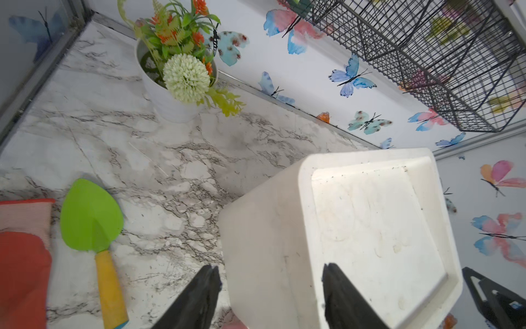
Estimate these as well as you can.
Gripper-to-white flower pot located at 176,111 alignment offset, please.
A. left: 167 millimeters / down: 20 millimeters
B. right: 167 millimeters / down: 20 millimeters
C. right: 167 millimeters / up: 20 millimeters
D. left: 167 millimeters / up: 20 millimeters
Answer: D
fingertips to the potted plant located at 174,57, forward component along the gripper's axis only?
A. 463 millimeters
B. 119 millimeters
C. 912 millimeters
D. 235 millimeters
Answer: D
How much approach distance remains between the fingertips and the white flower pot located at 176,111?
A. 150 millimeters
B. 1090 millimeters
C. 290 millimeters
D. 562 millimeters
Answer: C
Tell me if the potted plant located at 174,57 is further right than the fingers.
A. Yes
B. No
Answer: B
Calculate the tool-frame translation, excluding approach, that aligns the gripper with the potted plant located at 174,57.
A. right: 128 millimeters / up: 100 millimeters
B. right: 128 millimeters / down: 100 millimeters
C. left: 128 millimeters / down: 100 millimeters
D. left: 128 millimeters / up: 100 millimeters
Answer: D
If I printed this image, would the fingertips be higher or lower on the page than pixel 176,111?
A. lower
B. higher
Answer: A
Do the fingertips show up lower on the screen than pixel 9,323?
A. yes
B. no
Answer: B
